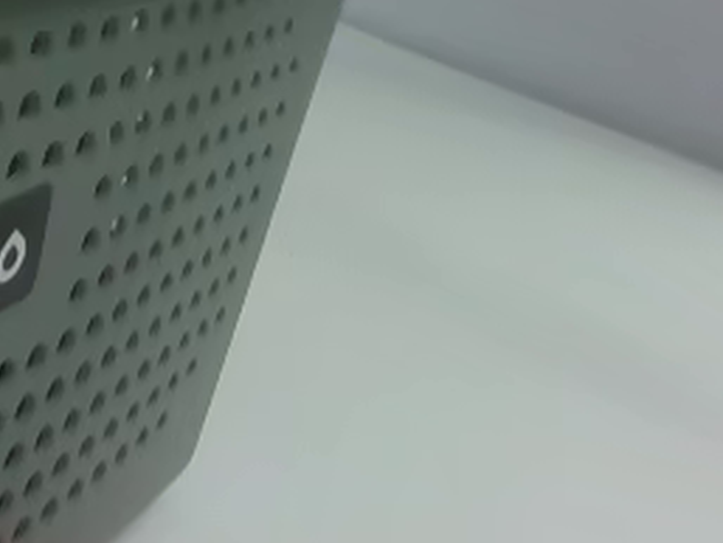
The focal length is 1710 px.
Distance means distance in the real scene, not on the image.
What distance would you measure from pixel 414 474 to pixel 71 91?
0.230m

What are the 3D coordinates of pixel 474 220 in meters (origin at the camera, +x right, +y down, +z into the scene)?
(0.044, -0.020, 0.686)

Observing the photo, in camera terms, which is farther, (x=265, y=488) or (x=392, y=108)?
(x=392, y=108)

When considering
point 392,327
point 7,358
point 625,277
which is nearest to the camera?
point 7,358

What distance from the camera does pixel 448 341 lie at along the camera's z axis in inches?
22.38

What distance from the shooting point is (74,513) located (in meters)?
0.353

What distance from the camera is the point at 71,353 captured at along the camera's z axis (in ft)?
1.034

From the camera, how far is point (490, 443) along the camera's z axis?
0.507 meters

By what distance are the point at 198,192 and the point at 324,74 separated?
48.6 cm

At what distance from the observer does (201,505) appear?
428 millimetres

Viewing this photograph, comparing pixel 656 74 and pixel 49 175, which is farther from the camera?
pixel 656 74

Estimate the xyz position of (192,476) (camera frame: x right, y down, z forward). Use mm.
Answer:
(-43, 53, 439)

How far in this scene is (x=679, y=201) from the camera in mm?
790

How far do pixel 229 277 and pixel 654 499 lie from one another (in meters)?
0.174

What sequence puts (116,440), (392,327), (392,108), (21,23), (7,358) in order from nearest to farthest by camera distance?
1. (21,23)
2. (7,358)
3. (116,440)
4. (392,327)
5. (392,108)

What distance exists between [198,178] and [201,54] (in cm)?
3.2

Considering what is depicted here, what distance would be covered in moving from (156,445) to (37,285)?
107mm

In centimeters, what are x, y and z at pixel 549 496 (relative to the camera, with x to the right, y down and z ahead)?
(5.2, 6.3, 48.8)

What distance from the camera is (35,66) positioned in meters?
0.257

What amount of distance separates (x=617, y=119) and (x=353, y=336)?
38.8 cm

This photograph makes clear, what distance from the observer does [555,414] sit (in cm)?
53.9

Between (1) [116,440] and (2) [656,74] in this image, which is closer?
(1) [116,440]

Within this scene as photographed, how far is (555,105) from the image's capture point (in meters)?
0.908
